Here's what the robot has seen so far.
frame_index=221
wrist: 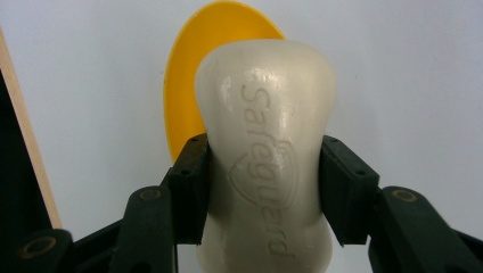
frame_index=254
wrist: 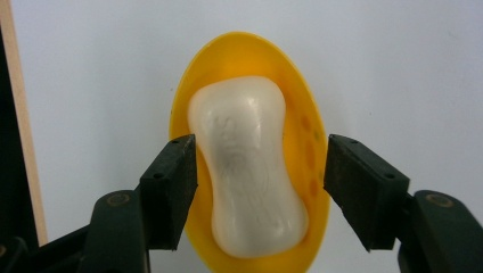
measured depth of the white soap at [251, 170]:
11.5 centimeters
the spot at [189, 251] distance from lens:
17.2 centimeters
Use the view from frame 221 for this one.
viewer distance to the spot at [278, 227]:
7.3 centimeters
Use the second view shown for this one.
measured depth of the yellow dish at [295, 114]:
13.2 centimeters
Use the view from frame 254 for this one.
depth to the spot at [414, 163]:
17.6 centimeters
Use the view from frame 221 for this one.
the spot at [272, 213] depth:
7.2 centimeters
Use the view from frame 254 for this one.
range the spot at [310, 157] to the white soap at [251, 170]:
3.5 centimeters
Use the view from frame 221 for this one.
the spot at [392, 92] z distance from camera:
18.1 centimeters
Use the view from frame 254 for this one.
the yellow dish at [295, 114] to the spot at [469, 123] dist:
14.2 centimeters
